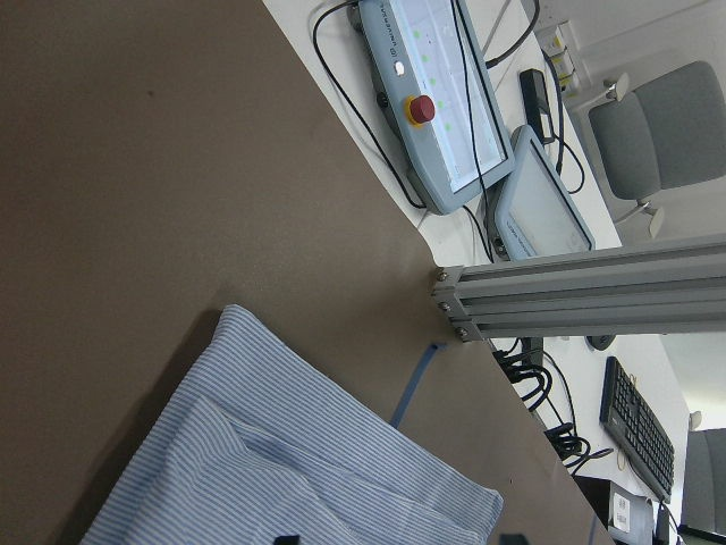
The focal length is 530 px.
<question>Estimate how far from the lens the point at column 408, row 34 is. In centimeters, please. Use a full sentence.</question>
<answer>Seen from the camera, the point at column 408, row 34 lies at a depth of 60.5 cm.</answer>
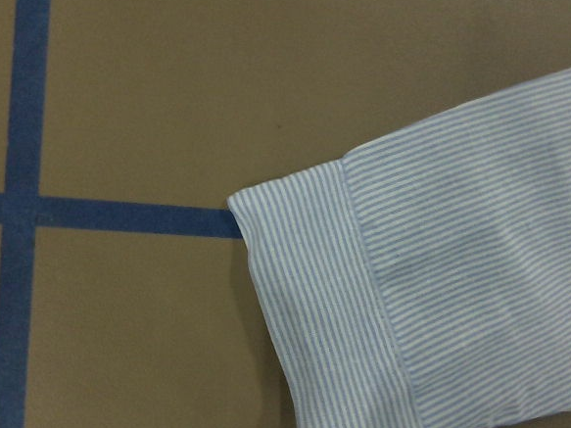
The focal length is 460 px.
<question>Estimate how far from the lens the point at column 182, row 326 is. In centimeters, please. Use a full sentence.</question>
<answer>Seen from the camera, the point at column 182, row 326 lies at a depth of 15.8 cm.</answer>
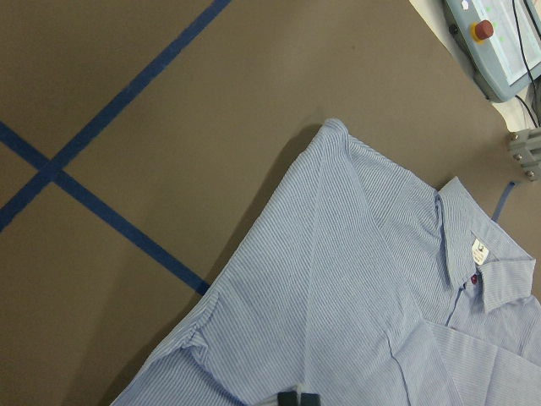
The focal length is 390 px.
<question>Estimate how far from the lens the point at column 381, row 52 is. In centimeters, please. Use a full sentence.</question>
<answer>Seen from the camera, the point at column 381, row 52 lies at a depth of 43.2 cm.</answer>
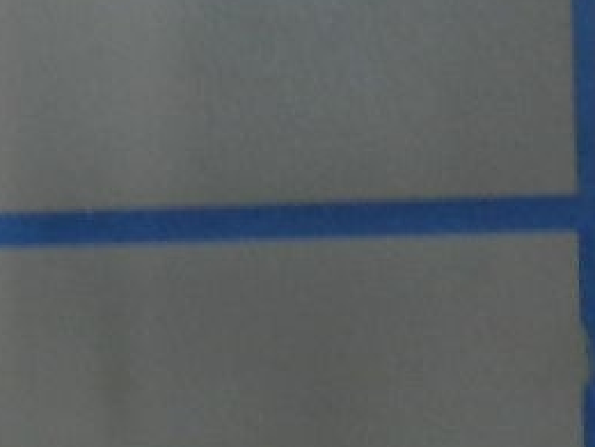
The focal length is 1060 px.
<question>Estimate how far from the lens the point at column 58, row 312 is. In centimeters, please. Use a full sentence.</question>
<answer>Seen from the camera, the point at column 58, row 312 lies at a depth of 29.1 cm.</answer>
